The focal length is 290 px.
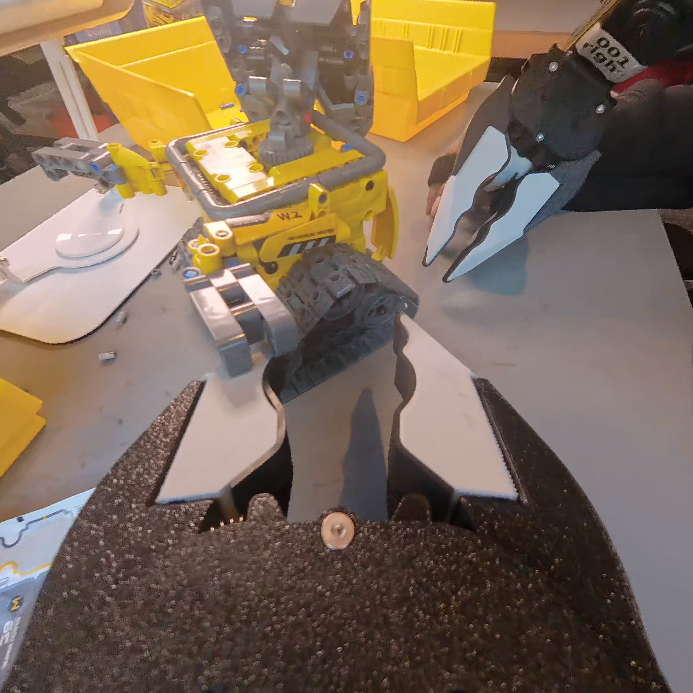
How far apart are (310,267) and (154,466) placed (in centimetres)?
10.5

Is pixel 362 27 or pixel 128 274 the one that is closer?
pixel 362 27

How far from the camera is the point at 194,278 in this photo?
0.336 feet

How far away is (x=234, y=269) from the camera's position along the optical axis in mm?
108

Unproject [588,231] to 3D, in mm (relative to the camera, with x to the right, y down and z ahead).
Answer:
(235, -111, 282)

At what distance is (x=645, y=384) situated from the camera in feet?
0.633

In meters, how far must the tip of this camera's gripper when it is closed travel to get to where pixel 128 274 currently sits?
0.240

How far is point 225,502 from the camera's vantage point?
61mm

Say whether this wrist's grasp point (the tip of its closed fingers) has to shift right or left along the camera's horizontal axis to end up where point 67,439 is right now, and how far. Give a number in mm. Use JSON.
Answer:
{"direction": "left", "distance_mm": 180}

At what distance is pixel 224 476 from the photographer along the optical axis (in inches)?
2.56

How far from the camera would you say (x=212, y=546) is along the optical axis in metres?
0.050

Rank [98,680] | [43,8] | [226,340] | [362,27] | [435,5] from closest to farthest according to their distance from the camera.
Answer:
[98,680] < [226,340] < [362,27] < [43,8] < [435,5]

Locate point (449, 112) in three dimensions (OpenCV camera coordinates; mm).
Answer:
(160, -363, 451)

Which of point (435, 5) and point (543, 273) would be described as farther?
point (435, 5)

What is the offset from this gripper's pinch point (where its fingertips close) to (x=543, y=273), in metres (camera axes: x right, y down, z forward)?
(0.172, -0.050, 0.101)

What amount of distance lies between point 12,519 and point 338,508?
17.6cm

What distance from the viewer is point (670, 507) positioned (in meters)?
0.154

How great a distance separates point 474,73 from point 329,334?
1.611ft

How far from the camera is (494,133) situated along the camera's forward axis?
206 millimetres

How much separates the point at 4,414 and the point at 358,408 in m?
0.195

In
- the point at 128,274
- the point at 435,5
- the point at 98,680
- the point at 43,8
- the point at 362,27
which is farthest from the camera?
the point at 435,5

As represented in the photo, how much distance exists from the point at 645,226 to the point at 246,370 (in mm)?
393

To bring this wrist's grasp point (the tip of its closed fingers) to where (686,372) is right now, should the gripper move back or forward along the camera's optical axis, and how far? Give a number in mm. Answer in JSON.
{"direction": "forward", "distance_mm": 44}

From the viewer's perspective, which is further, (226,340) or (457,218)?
(457,218)

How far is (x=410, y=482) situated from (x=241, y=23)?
19.8 cm

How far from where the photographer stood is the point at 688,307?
226 mm

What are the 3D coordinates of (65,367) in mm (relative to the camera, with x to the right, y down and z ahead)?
(-211, 16, 219)
